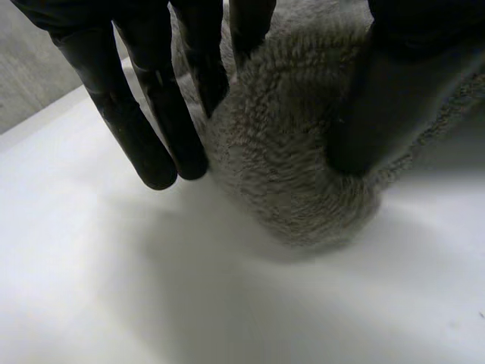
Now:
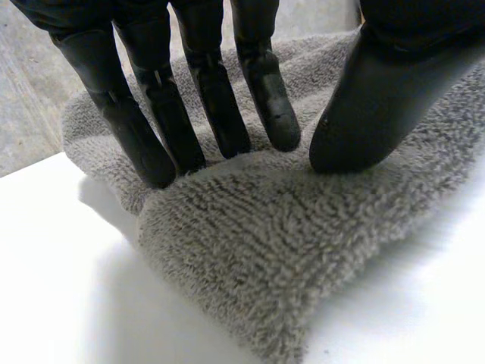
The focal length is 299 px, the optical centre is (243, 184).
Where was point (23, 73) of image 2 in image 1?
out of view
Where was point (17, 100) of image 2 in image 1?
out of view
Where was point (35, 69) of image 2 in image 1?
out of view
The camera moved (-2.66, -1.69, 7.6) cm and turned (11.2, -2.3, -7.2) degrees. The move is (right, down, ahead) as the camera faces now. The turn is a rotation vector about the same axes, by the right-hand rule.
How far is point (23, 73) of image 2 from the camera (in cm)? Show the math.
Same point in image 1: out of view, so can't triangulate
Depth ≈ 47.4 cm
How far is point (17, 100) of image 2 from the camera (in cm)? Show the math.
Same point in image 1: out of view, so can't triangulate
Depth ≈ 47.2 cm
